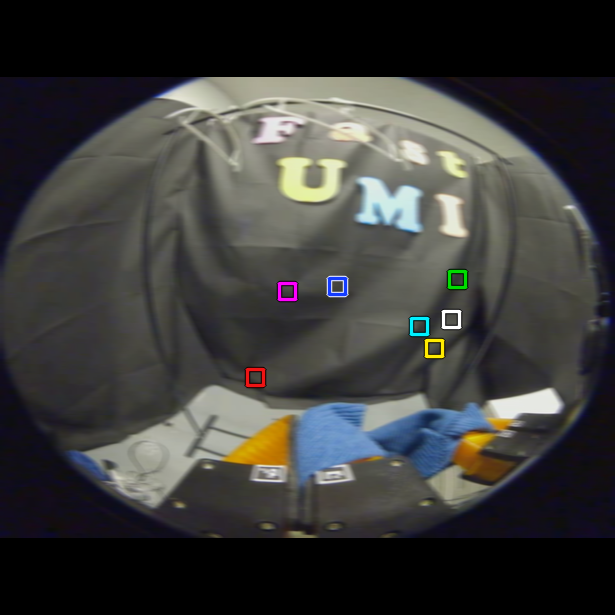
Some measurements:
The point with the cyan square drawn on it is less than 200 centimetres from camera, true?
Yes.
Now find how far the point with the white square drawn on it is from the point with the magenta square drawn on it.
Around 92.6 centimetres.
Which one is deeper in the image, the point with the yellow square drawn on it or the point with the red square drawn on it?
The point with the red square drawn on it.
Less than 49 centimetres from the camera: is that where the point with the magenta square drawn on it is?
No.
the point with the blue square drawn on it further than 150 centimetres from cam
No.
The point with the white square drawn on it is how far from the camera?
Around 96.0 centimetres.
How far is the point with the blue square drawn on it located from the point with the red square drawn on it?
Around 82.9 centimetres.
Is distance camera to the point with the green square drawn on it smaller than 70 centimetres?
No.
